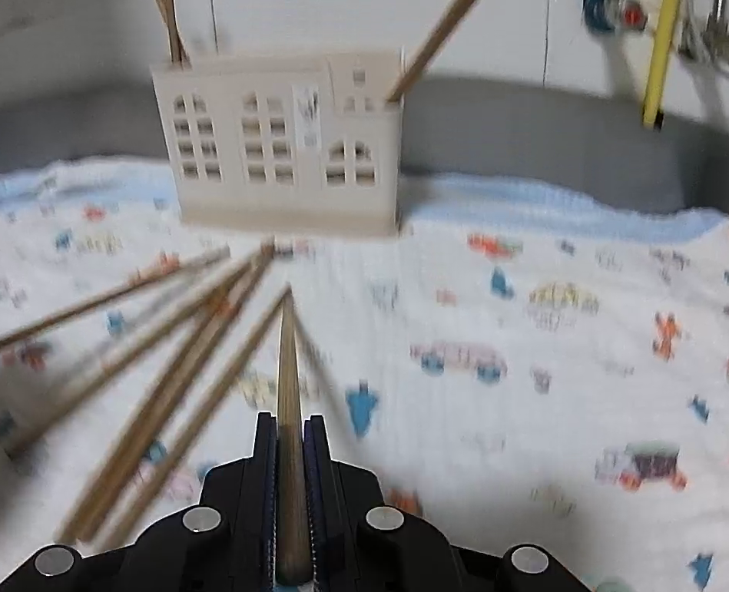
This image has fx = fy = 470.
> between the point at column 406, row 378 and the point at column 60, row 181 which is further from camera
The point at column 60, row 181
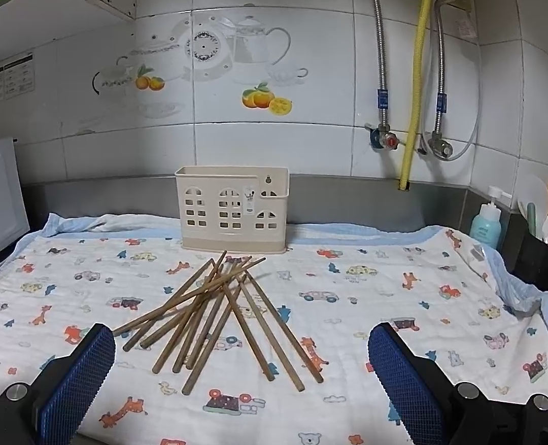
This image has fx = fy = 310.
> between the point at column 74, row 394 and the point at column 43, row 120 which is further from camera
The point at column 43, row 120
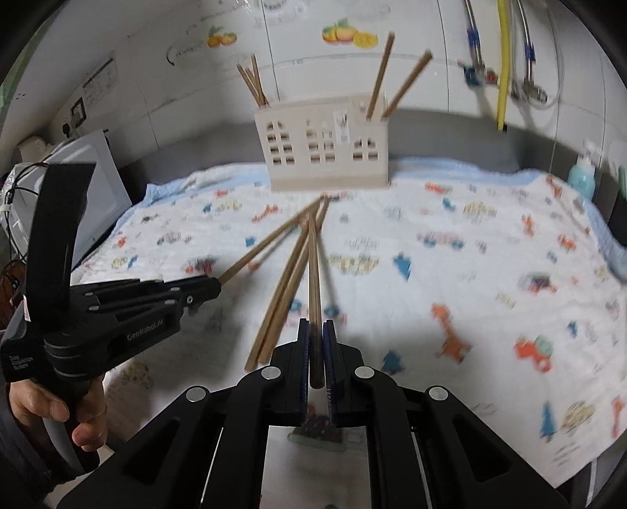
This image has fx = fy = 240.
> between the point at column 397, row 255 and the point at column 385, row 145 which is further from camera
The point at column 385, row 145
